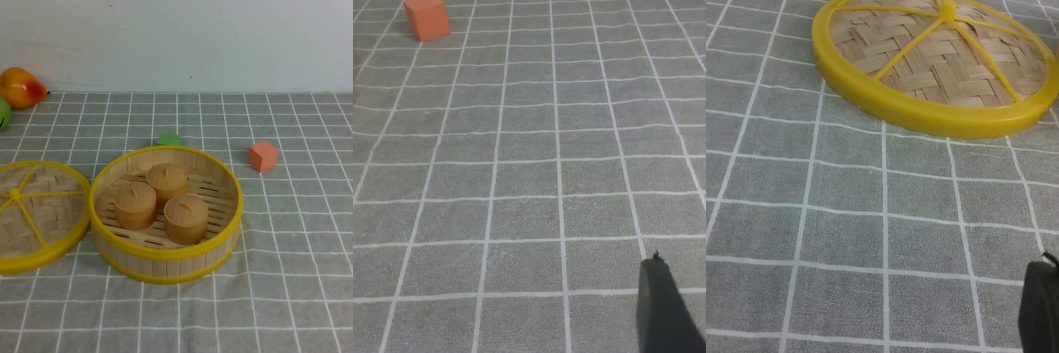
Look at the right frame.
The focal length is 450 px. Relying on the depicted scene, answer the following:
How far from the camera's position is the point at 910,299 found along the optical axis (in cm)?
23.4

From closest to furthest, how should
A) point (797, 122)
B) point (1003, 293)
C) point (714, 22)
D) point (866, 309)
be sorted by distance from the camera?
point (866, 309) → point (1003, 293) → point (797, 122) → point (714, 22)

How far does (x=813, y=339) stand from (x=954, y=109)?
0.193 meters

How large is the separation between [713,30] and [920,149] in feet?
0.678

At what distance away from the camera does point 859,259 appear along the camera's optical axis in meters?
0.245

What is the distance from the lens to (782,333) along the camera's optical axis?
0.687ft

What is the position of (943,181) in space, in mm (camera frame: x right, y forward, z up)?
(41, 300, -4)

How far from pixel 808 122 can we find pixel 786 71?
6.4cm

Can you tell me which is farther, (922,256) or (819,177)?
(819,177)

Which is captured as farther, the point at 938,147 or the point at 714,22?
the point at 714,22

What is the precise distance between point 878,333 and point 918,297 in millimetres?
30

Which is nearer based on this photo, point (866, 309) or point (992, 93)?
point (866, 309)

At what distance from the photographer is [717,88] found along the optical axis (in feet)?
1.073

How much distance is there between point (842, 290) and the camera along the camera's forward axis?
231 millimetres

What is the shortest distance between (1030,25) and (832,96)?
270mm

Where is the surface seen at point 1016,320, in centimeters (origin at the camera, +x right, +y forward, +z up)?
(7.0, 23.7, -7.6)

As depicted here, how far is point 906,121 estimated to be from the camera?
32.9 centimetres

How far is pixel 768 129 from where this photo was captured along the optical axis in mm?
306

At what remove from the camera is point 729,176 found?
271 millimetres

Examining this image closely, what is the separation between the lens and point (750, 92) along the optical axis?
1.085 feet

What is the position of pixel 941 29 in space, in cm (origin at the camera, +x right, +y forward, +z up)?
(4.9, 37.6, 12.2)

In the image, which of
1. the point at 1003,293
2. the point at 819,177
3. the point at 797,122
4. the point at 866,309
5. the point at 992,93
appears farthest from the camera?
the point at 992,93

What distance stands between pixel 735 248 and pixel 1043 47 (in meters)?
0.337
